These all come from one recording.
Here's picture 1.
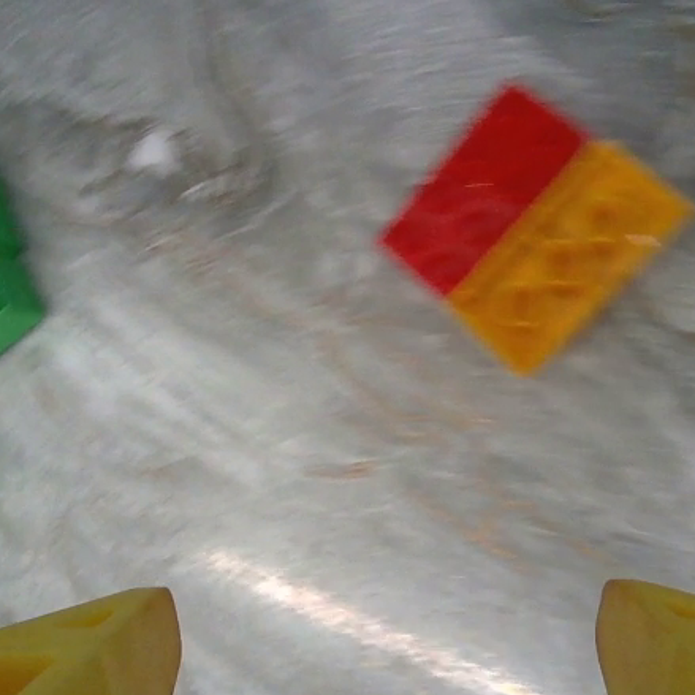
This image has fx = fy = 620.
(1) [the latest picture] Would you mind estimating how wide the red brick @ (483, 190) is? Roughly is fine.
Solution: 1 inch
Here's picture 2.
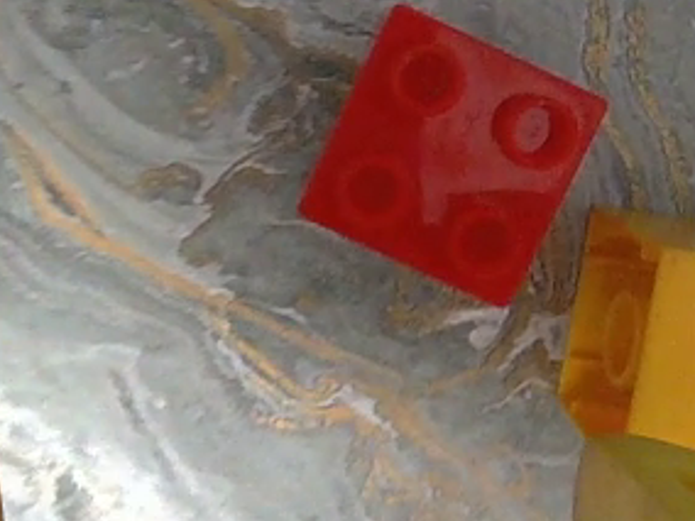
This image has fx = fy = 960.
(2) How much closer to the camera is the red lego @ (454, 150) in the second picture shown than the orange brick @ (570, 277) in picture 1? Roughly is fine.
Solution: 2 inches
